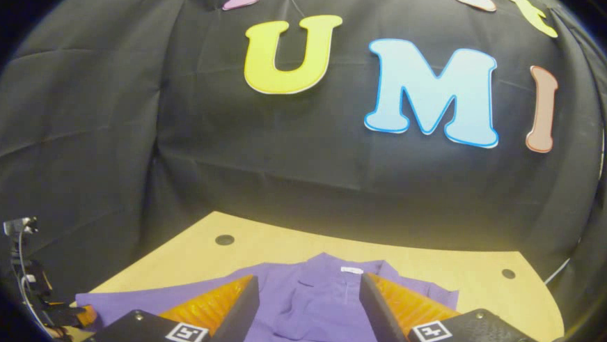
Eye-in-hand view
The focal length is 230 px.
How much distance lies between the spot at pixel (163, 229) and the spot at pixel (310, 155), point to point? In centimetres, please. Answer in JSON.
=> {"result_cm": 72.6}
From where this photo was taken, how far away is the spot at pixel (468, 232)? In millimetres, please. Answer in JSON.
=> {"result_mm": 492}
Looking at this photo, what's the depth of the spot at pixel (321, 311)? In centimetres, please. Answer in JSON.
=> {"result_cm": 32.8}
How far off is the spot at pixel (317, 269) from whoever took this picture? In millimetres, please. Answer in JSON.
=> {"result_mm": 448}
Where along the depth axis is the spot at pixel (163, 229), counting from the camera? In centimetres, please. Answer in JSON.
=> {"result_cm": 78.8}
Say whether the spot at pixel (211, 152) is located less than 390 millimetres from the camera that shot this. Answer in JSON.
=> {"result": false}
